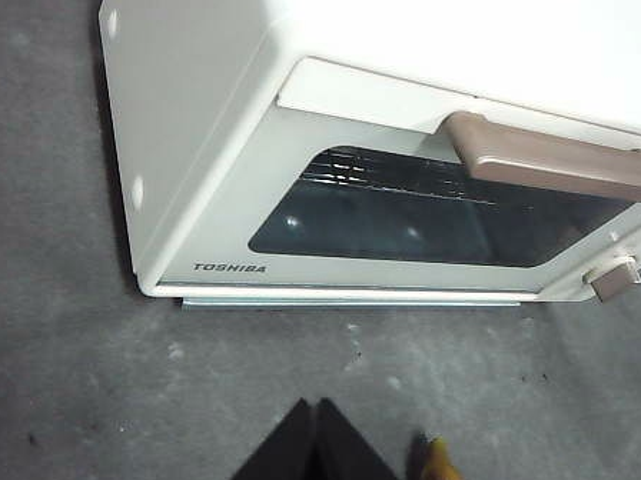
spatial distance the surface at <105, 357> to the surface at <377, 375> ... 173 mm.
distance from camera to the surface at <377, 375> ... 420 mm.
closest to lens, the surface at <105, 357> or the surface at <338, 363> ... The surface at <105, 357>.
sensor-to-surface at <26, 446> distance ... 295 mm.
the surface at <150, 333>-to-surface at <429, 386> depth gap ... 80 mm.
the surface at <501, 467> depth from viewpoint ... 427 mm.
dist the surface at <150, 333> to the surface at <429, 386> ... 192 mm.
